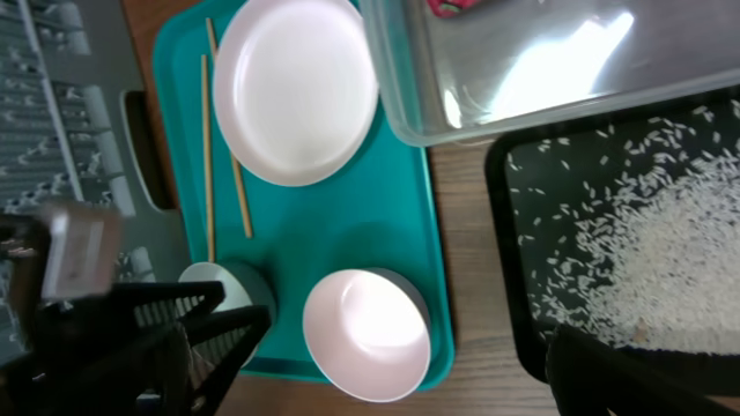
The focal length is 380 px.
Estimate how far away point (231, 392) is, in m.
0.475
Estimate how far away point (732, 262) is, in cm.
24.4
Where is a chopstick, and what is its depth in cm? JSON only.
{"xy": [209, 22], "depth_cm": 39.7}
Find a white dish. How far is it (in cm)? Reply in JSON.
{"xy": [365, 316], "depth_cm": 36.2}
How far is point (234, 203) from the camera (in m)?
0.425
